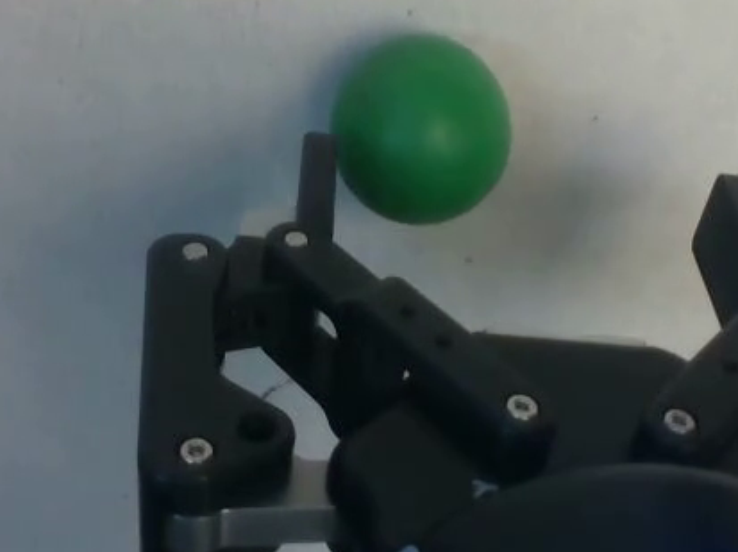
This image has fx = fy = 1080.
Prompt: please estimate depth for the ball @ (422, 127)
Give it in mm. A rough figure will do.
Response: 230 mm

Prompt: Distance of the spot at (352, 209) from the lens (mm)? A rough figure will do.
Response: 294 mm

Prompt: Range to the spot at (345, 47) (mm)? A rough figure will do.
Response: 266 mm

